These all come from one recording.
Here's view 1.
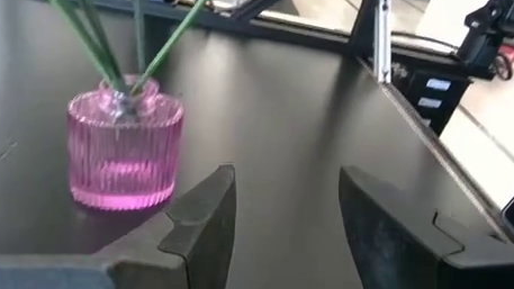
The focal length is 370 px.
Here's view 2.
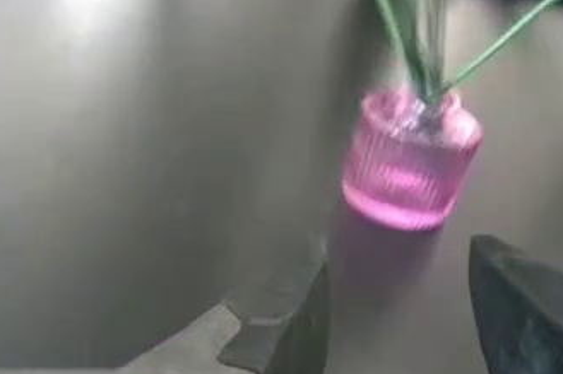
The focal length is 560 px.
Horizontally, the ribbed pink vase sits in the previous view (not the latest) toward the left.
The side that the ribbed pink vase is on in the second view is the right.
